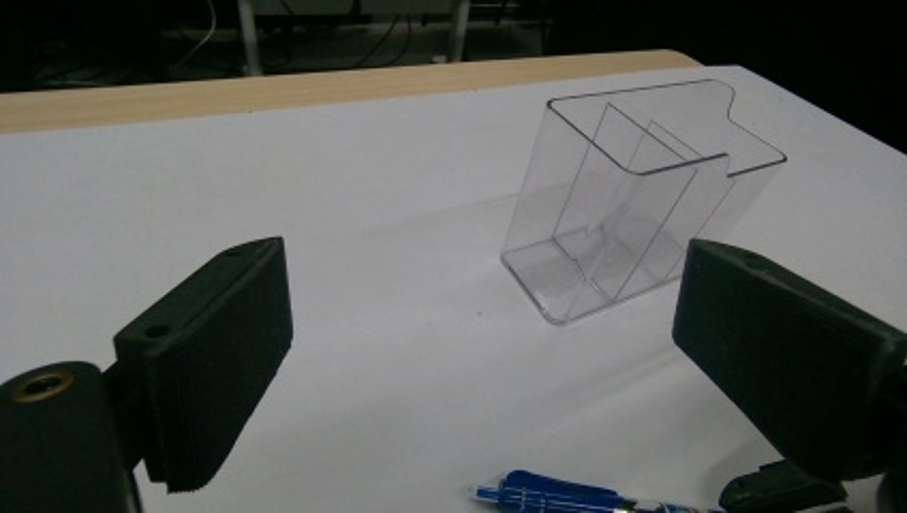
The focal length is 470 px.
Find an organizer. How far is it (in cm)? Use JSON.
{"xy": [621, 216], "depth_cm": 19.8}
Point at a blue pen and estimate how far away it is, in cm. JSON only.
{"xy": [527, 492], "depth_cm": 18.2}
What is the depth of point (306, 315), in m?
0.235
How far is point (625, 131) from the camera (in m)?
0.228
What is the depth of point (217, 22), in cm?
171.6
